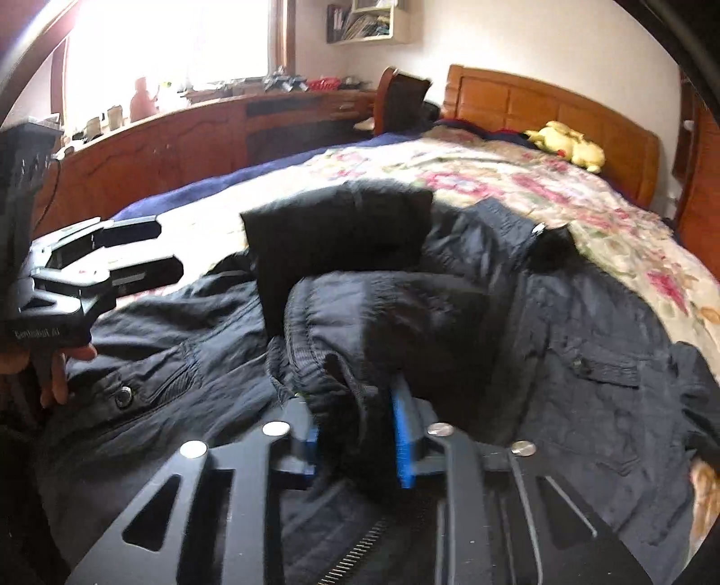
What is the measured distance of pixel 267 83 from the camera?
45.51 inches

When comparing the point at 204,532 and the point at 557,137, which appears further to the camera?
the point at 557,137

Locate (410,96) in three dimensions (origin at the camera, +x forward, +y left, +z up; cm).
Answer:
(111.5, -24.7, 106.2)

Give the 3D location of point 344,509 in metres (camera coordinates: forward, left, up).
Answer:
(0.119, 0.008, -0.096)

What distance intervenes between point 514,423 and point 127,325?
29.5cm

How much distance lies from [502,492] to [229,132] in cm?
129.2

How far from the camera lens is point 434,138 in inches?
46.11

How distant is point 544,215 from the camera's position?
0.480m

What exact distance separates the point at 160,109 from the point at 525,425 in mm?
1413

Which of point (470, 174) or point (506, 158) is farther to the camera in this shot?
point (506, 158)

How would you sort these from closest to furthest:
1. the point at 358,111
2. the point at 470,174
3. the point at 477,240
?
1. the point at 477,240
2. the point at 470,174
3. the point at 358,111

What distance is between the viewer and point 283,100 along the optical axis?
3.505 ft

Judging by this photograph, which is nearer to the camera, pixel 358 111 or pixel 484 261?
pixel 484 261

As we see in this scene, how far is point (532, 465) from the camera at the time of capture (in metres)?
0.060

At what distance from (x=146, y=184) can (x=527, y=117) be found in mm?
1939

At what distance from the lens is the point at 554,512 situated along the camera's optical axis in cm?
4.6

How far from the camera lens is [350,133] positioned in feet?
5.040

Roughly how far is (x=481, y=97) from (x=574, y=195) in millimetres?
1102

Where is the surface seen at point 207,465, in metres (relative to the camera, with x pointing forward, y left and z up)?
(0.060, 0.040, -0.040)

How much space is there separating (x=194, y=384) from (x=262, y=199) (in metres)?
0.388

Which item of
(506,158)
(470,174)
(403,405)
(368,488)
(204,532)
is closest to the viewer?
(204,532)

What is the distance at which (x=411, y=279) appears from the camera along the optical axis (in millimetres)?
139

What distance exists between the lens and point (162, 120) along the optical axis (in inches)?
26.25
